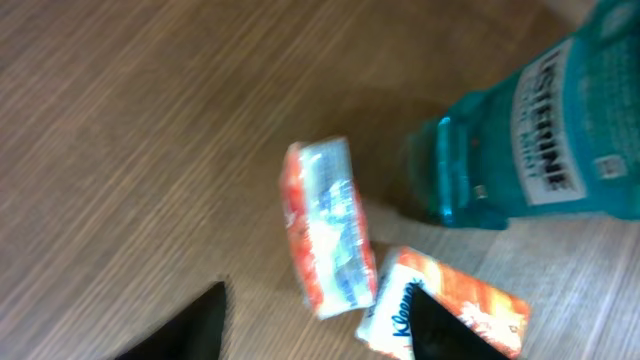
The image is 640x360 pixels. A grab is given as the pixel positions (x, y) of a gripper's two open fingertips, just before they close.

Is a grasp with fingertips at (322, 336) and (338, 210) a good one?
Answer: No

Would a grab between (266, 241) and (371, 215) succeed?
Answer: Yes

